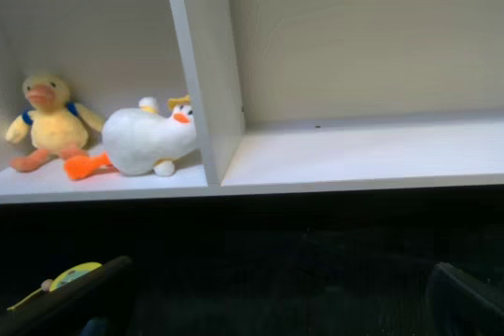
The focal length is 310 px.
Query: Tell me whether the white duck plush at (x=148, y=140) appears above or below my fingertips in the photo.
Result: In the photo, the white duck plush at (x=148, y=140) is above the fingertips.
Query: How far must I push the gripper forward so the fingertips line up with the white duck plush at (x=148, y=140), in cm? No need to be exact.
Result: Around 23 centimetres to go.
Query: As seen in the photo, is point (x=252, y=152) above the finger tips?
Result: Yes.
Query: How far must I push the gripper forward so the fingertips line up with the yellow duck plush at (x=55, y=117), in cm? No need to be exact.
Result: Around 31 centimetres to go.
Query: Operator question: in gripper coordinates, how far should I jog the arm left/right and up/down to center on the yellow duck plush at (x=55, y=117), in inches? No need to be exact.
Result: Go 12 inches left and 2 inches down.
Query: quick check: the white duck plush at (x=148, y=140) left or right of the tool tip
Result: From what I can see, left.
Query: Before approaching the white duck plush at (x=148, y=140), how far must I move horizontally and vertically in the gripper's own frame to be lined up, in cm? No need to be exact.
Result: Shift 15 centimetres left and 5 centimetres down.
